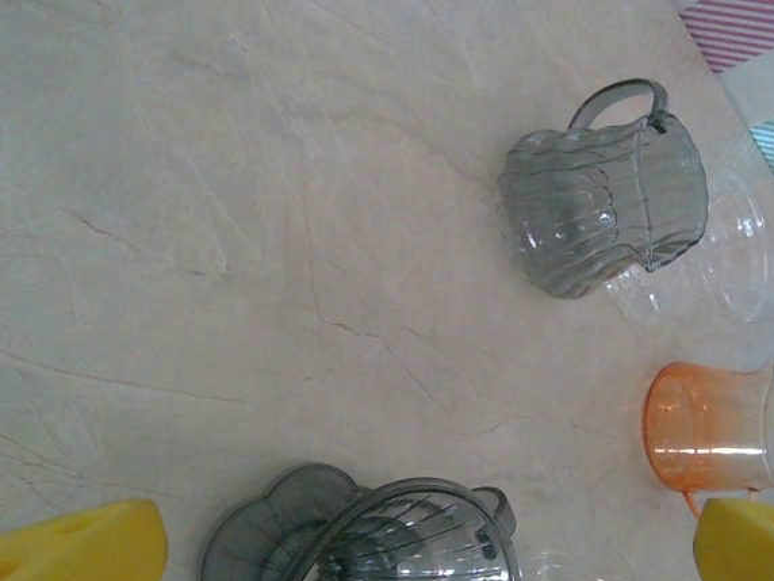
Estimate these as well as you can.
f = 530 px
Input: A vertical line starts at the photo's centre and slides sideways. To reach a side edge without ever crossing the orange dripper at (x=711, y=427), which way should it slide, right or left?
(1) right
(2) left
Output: (2) left
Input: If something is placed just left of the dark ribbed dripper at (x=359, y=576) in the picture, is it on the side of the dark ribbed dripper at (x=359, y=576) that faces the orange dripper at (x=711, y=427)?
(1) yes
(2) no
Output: (2) no
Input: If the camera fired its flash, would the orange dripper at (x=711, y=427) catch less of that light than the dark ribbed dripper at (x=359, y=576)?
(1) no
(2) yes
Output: (2) yes
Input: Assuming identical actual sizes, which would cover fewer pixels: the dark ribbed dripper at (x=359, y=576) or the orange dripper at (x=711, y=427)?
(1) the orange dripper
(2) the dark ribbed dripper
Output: (1) the orange dripper
